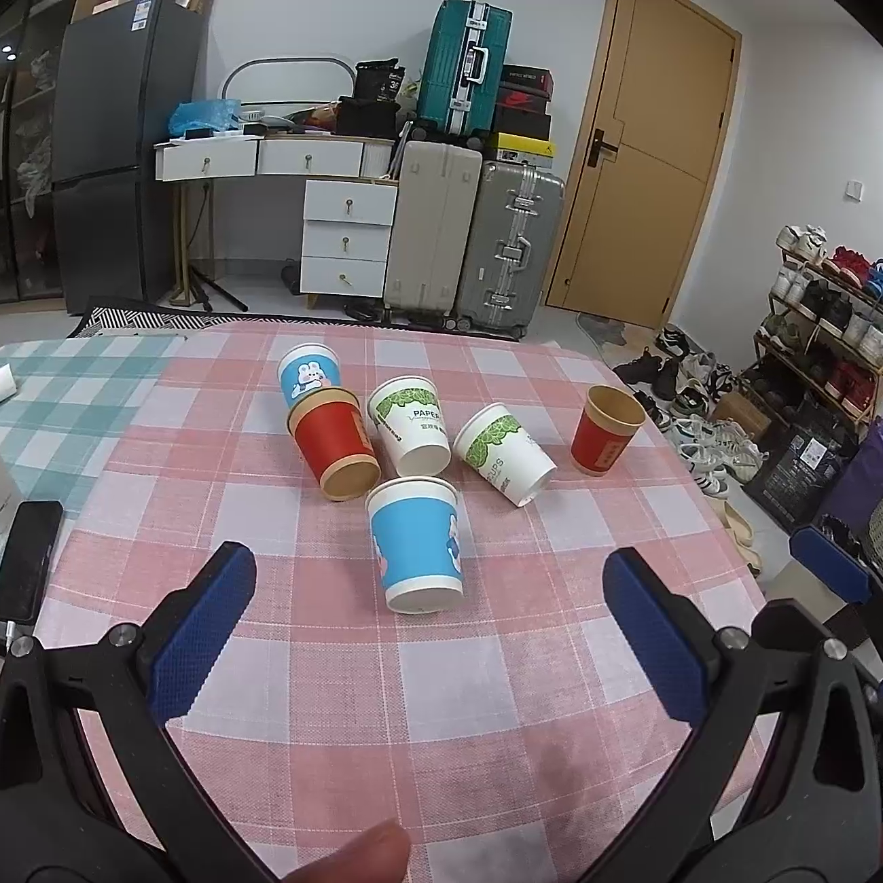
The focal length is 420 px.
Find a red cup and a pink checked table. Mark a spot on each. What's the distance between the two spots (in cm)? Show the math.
Red cup: pixel (334, 445), depth ≈ 36.8 cm
Pink checked table: pixel (507, 712), depth ≈ 24.8 cm
Gap across the image ≈ 23.7 cm
Depth gap = 36.8 - 24.8 = 12.0 cm
Straight-line distance = sqrt(gap across the image^2 + depth gap^2) = sqrt(23.7^2 + 12.0^2) = 26.6 cm
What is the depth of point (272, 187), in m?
1.819
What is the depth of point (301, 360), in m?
0.449
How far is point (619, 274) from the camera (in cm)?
223.4
